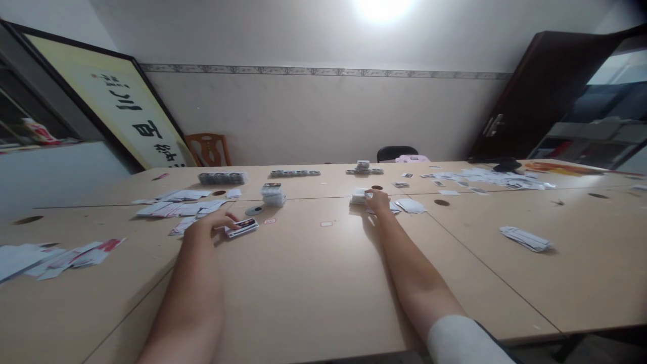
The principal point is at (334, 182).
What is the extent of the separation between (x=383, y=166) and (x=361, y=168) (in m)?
0.230

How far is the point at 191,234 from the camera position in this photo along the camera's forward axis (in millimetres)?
336

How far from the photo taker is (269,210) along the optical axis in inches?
23.27

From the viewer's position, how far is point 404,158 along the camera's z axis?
162.1cm

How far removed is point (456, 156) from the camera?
237.8 centimetres

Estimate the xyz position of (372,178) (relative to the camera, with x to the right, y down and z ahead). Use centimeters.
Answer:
(21.2, -2.6, 88.3)

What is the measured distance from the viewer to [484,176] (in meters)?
0.920

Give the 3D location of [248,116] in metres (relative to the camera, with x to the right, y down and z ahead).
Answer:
(-1.075, -1.094, 2.002)

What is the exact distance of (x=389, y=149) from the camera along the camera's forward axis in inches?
66.51

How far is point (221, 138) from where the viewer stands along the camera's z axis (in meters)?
1.966

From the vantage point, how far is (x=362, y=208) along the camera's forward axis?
1.908 ft

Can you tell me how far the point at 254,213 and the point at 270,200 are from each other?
0.266 ft

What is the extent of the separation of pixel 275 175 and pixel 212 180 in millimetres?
297

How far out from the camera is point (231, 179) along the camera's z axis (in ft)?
2.621

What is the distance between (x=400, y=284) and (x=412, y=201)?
1.403 ft

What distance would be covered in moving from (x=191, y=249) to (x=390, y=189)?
71.0cm

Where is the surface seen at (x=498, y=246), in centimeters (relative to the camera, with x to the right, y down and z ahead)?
(44.4, 22.9, 42.9)

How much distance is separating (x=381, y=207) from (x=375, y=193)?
0.072 m
